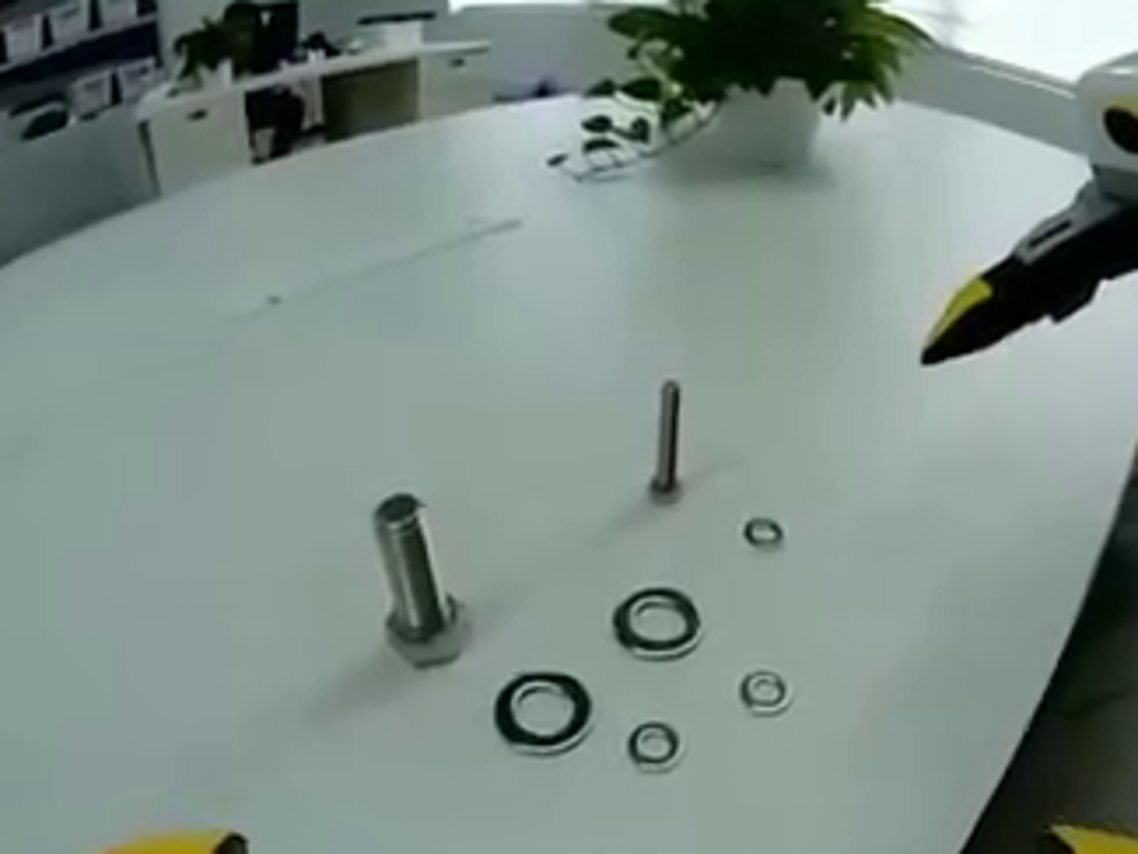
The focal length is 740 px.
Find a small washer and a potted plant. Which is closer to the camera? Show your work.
Small washer: pixel (656, 645), depth ≈ 29.2 cm
Potted plant: pixel (779, 33), depth ≈ 75.6 cm
Comparison: 29.2 < 75.6
Closer to the camera: small washer
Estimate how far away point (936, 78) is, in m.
2.078
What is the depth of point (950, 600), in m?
0.315
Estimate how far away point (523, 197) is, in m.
0.749
